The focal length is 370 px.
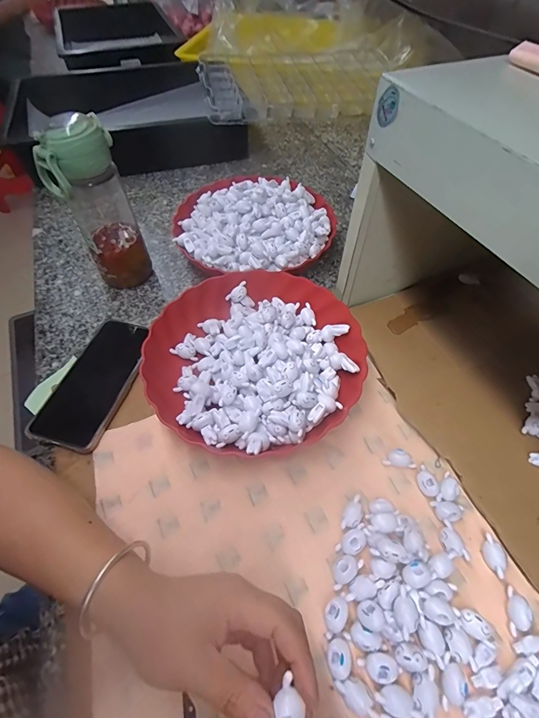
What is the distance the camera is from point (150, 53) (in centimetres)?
86.0

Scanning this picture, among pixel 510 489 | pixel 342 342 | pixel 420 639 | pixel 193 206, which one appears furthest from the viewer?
pixel 193 206

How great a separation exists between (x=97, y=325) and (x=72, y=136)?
0.22 m

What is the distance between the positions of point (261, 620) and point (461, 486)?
0.24 metres

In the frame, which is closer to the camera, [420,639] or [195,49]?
[420,639]

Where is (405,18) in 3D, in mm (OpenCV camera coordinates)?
(295, -740, 757)

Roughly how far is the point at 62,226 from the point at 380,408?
0.58 m

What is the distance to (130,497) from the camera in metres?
0.37

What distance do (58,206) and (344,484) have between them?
0.65m

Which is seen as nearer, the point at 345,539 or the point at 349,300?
the point at 345,539

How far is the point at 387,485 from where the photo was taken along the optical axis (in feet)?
1.23

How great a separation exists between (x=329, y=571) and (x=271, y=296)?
1.035ft

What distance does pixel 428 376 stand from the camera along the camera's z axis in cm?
43.2

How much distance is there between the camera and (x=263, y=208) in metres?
0.54

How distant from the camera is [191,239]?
1.681 ft

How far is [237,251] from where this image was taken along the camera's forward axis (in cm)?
50.2

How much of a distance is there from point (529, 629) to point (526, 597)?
25mm

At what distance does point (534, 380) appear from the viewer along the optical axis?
41.9 cm

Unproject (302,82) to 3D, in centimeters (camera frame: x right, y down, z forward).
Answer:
(6.4, -53.8, 69.1)

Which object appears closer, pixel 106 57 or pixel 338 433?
pixel 338 433

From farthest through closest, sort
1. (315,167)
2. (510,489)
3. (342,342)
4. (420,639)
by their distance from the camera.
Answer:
1. (315,167)
2. (342,342)
3. (510,489)
4. (420,639)

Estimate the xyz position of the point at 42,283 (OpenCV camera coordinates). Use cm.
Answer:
(-32.3, -10.9, 53.5)

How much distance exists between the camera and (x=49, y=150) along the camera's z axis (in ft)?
1.19
